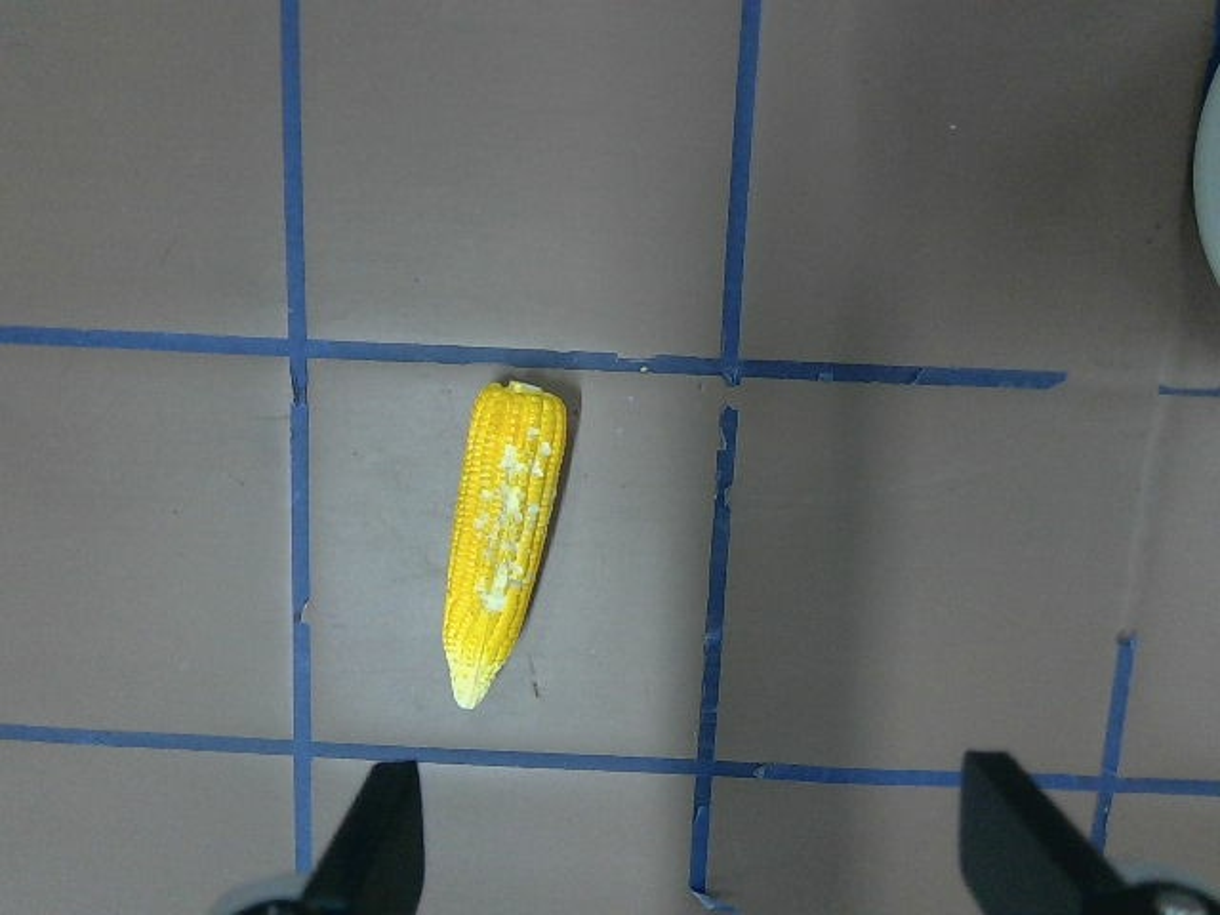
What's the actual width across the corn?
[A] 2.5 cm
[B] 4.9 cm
B
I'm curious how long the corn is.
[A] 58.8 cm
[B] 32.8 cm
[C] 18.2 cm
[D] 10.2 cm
C
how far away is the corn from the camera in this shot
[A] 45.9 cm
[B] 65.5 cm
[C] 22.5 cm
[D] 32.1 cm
A
